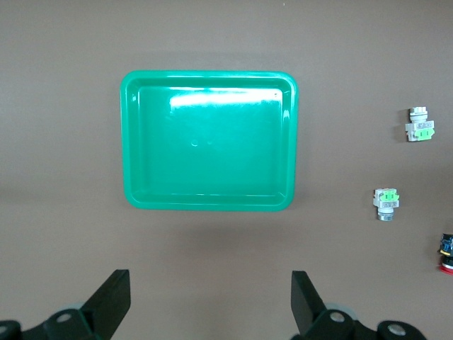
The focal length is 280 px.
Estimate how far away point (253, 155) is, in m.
0.547
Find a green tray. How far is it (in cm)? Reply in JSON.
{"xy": [209, 136], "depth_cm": 54.4}
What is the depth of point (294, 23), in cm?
51.1
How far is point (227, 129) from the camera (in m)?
0.541
